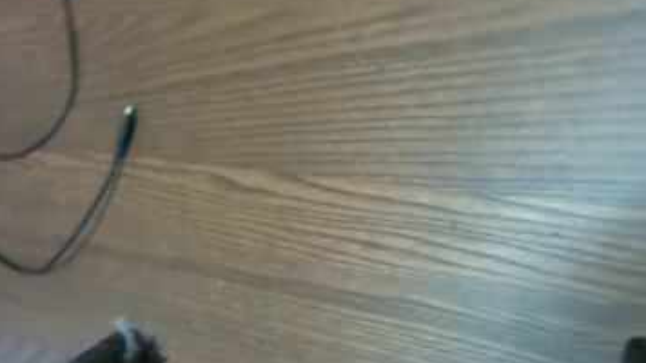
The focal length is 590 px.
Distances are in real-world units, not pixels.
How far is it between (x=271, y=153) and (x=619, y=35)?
0.244 metres

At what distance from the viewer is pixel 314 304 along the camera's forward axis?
0.409 metres

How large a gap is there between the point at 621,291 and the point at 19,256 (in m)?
0.492

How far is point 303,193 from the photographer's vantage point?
416 millimetres

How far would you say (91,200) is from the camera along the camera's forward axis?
1.687 feet

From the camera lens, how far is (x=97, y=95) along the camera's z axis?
1.699 ft

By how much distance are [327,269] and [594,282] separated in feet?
0.563

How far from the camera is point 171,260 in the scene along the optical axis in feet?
1.541

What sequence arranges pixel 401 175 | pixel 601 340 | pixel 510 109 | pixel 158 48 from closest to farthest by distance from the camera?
pixel 601 340
pixel 510 109
pixel 401 175
pixel 158 48

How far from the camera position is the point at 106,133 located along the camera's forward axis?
1.675ft

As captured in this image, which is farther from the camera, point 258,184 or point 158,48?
point 158,48

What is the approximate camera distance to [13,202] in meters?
0.559

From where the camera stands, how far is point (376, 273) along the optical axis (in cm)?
38.8

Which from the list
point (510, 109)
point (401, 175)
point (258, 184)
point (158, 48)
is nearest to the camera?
point (510, 109)

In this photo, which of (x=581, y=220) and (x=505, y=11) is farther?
(x=505, y=11)

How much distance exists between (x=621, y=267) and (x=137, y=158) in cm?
36.8

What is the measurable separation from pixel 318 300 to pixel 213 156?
136 millimetres

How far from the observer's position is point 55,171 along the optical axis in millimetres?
536

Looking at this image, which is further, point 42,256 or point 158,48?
point 42,256

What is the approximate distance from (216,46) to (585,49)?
0.886ft

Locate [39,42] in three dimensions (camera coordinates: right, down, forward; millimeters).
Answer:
(-254, -126, 557)

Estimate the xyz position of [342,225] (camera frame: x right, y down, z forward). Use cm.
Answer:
(1.4, 3.0, 40.1)

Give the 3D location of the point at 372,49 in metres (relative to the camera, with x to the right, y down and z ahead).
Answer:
(0.034, -0.089, 0.396)
